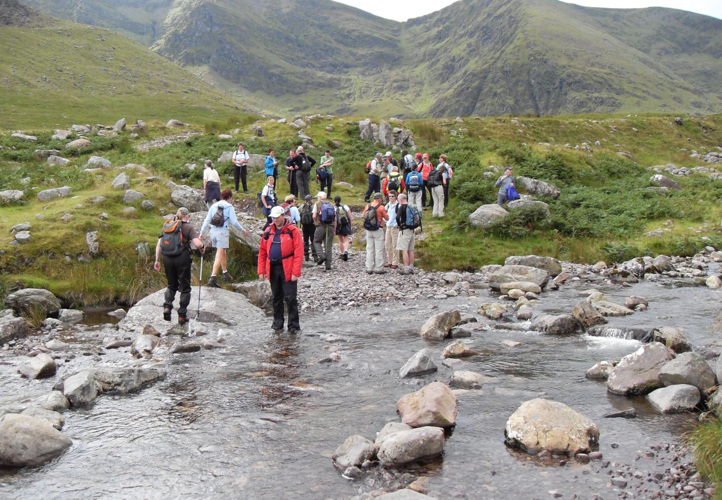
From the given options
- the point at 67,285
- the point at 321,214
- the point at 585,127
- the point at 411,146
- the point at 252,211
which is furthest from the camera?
the point at 585,127

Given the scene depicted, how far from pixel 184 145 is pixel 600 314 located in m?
33.0

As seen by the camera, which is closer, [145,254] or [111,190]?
[145,254]

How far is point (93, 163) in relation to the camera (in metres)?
28.0

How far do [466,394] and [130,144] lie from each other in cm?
3661

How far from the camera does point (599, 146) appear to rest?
4531 cm

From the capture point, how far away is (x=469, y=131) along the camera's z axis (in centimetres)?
4216

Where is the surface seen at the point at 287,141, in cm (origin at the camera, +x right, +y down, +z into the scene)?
(-529, -781, 3694)

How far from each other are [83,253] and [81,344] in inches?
217

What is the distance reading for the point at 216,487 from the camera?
6.14 meters

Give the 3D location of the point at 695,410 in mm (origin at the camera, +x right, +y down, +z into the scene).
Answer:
(4824, 2310, 7406)

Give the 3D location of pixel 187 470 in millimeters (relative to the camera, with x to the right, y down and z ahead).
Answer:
(-2201, 2801, 6535)

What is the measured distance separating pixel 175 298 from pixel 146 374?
17.1 ft

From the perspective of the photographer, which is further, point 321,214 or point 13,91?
point 13,91

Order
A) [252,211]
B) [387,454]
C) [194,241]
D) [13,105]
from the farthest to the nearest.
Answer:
[13,105] > [252,211] > [194,241] > [387,454]

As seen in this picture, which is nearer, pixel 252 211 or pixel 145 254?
pixel 145 254

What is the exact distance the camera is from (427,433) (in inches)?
260

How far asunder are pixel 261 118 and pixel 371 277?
3892cm

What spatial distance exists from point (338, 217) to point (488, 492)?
50.6 ft

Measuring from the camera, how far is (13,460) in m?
6.64

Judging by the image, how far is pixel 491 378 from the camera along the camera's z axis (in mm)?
9156

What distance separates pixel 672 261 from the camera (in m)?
19.7

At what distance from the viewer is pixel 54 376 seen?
999 centimetres
